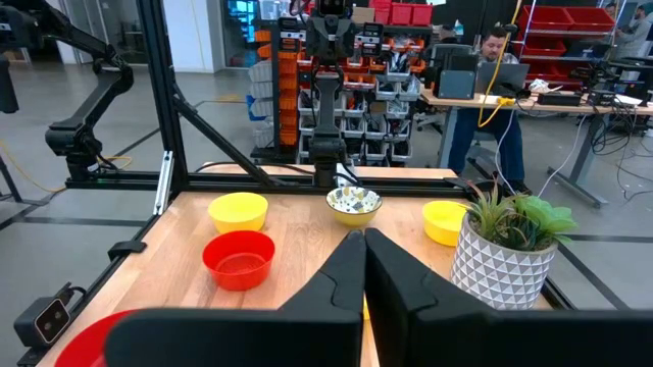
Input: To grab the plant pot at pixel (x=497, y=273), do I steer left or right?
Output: Right, no doubt.
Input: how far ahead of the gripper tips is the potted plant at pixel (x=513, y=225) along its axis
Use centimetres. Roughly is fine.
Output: 31 centimetres or so.
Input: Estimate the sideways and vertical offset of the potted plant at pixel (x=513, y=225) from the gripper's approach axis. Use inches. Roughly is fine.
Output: Move the gripper 10 inches right and 6 inches down.
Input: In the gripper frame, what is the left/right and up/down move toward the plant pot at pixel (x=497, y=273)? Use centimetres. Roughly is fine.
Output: The sideways and vertical offset from the gripper's axis to the plant pot at pixel (x=497, y=273) is 23 centimetres right and 22 centimetres down.
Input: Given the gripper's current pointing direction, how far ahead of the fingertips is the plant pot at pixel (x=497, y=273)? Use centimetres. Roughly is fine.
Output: Approximately 29 centimetres.
